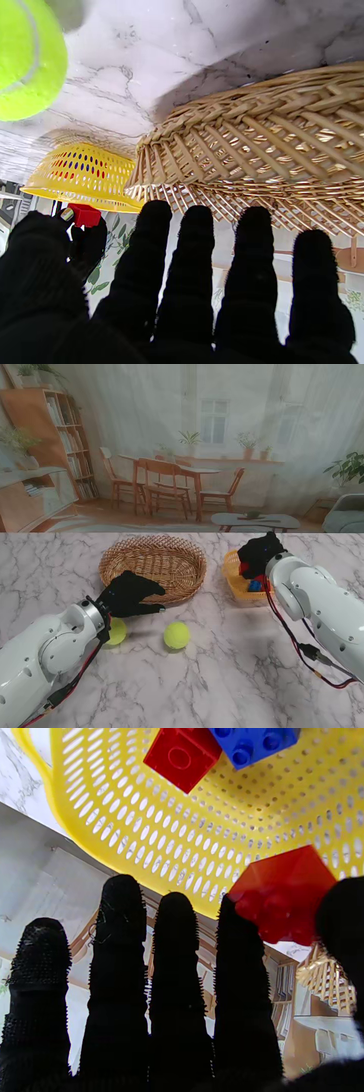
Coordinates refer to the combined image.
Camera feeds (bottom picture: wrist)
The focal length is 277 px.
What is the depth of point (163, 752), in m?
0.145
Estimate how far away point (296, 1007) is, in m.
0.933
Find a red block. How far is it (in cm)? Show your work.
Pixel: (282, 895)
Endpoints: (257, 925), (324, 864)
Apparent span = √((324 − 257)² + (925 − 864)²) = 91 px
True span ≈ 2.9 cm
Depth = focal length × true span ÷ apparent span = 277 × 2.9 ÷ 91 = 8.8 cm
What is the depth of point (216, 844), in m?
0.205
